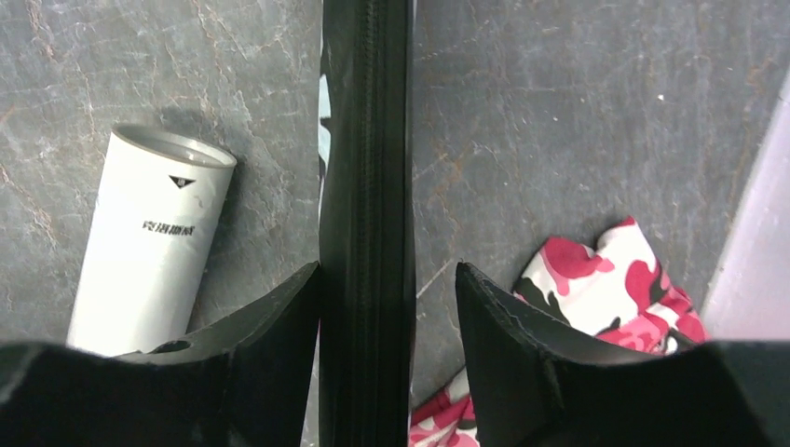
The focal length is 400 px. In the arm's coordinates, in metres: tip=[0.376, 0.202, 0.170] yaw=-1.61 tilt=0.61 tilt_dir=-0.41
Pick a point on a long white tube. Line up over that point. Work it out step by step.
Long white tube: at (166, 176)
Where the gripper would land: (388, 270)
Offset right in the picture ≈ -0.097 m
Offset up in the picture ≈ 0.020 m
Picture right, in the arm's axes = (cos(yaw), sin(yaw)) = (cos(-1.61), sin(-1.61)) = (-0.039, -0.999)
Picture up, in the arm's axes = (-sin(yaw), cos(yaw)) = (0.999, -0.039)
Move = offset right · picture right + offset up · picture up = -0.097 · (-0.039, -0.999) + 0.020 · (0.999, -0.039) = (0.024, 0.096) m
New position = tip + move = (0.376, 0.202) + (0.024, 0.096) = (0.400, 0.298) m
Length of the move = √(0.024² + 0.096²) = 0.099 m
Lined up before the move (within 0.02 m)? 0.099 ≥ 0.02, so no
